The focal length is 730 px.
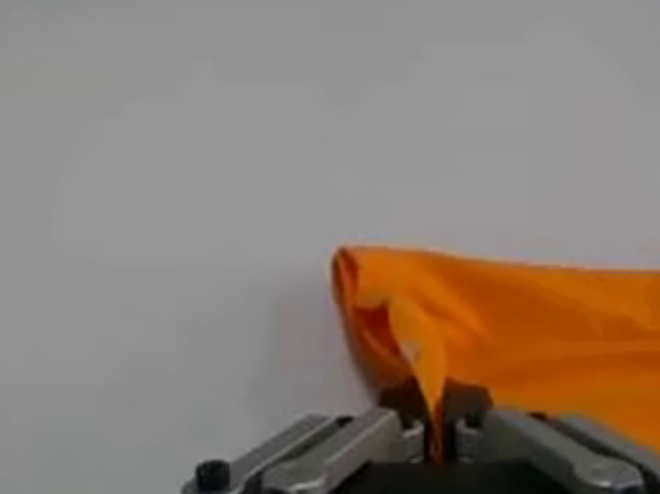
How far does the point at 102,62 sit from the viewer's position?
38.8 cm

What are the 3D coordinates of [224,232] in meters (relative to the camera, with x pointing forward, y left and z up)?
(0.294, 0.041, 0.006)

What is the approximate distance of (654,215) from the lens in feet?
1.08

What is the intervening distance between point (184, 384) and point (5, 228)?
103 mm

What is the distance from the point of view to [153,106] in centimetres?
35.9

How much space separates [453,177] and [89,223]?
0.16m

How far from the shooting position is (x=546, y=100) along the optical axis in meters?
0.40

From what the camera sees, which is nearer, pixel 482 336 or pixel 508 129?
pixel 482 336

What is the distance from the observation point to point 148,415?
227 mm

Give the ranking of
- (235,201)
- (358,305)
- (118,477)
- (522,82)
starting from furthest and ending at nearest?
1. (522,82)
2. (235,201)
3. (358,305)
4. (118,477)

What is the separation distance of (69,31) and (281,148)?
157 millimetres

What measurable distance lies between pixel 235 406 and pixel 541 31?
35.2cm

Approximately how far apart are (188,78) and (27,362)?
0.19 metres

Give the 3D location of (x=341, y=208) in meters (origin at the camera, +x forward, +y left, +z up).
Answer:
(0.312, -0.005, 0.017)

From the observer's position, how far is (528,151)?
360 millimetres

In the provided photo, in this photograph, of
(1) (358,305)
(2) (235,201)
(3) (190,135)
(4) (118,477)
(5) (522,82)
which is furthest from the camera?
(5) (522,82)

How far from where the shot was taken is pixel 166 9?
1.446ft

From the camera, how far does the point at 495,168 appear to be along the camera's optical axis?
345 millimetres

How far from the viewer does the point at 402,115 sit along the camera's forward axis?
1.223ft

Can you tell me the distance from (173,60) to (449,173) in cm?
16.4

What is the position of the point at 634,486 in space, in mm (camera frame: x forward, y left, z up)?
(156, -67, -53)

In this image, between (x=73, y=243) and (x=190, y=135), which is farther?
(x=190, y=135)

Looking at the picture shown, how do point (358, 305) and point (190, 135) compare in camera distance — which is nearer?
point (358, 305)
